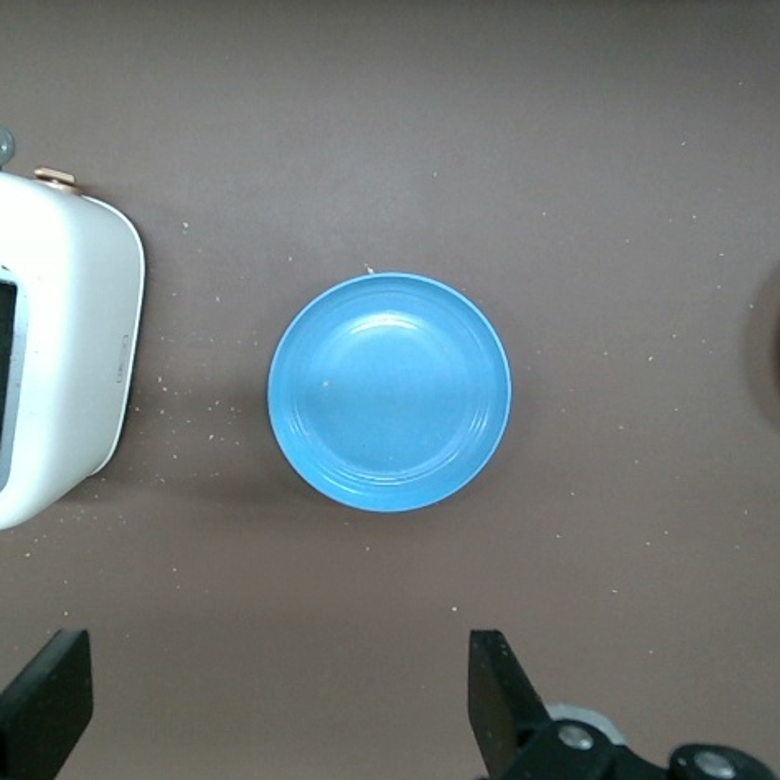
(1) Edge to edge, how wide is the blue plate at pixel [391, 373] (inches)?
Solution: About 7.8 inches
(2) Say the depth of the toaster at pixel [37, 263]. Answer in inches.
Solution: About 14.4 inches
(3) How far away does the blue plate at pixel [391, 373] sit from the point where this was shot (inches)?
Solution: About 21.1 inches
